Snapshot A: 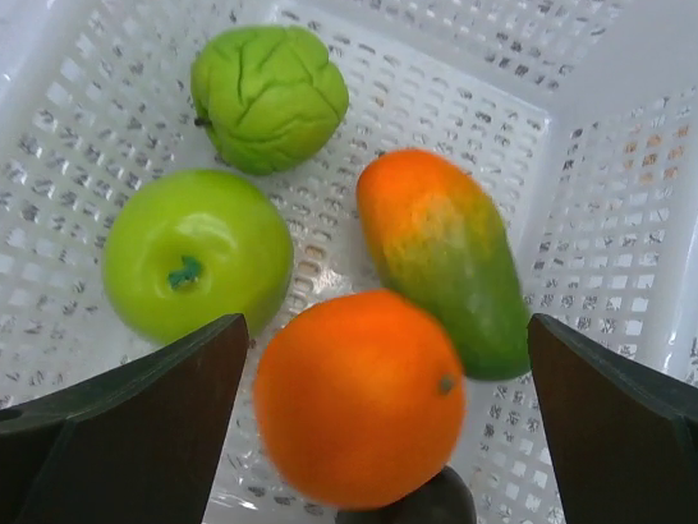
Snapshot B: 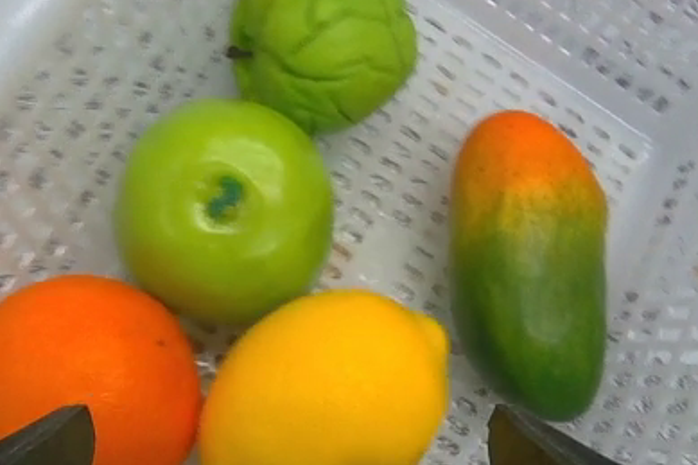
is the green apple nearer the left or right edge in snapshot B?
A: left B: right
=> A
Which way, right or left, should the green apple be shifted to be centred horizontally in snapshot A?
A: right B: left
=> A
